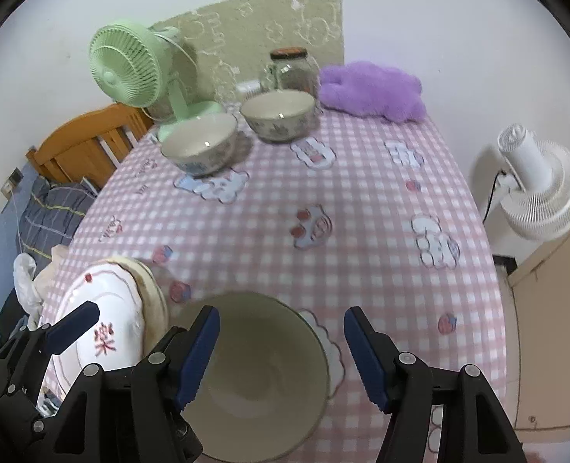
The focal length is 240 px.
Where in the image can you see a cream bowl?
(260, 376)

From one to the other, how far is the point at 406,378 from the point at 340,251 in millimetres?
202

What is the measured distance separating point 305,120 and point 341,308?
28.3cm

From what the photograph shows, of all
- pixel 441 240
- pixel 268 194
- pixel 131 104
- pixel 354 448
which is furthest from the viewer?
pixel 131 104

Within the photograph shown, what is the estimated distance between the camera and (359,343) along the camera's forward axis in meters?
0.091

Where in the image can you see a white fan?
(539, 182)

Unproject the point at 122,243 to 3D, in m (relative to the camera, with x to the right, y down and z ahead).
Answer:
(-0.251, 0.014, 0.308)

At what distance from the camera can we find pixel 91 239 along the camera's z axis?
1.071ft

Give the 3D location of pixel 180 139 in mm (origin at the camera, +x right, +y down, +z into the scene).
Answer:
(-172, -156, 352)

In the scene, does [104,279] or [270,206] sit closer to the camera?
[104,279]

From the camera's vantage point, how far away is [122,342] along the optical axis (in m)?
0.192

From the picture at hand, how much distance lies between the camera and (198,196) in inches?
13.43

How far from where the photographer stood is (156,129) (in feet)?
1.735

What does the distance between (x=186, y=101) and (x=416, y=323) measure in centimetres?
69.5

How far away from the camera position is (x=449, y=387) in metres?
0.056

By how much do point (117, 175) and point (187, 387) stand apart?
1.740 ft

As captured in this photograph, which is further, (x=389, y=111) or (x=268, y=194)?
(x=389, y=111)

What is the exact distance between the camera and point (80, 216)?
70.4 centimetres

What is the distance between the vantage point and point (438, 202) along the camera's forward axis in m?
0.289
